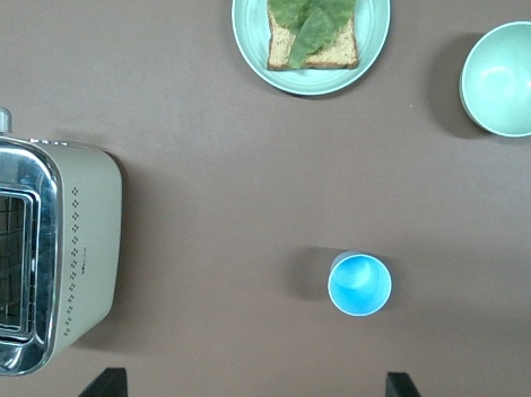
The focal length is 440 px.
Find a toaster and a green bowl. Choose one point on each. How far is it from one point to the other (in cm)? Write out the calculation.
Toaster: pixel (23, 254), depth ≈ 44.6 cm
Green bowl: pixel (516, 79), depth ≈ 56.4 cm
Gap in the image plane ≈ 61.1 cm
Depth gap = 56.4 − 44.6 = 11.8 cm
Total distance = √(gap in the image plane² + depth gap²) = √(61.1² + 11.8²) = 62.2 cm
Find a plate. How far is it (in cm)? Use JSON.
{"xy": [373, 24], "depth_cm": 56.2}
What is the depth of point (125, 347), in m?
0.643
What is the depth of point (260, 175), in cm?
60.3
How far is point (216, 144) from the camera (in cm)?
59.9
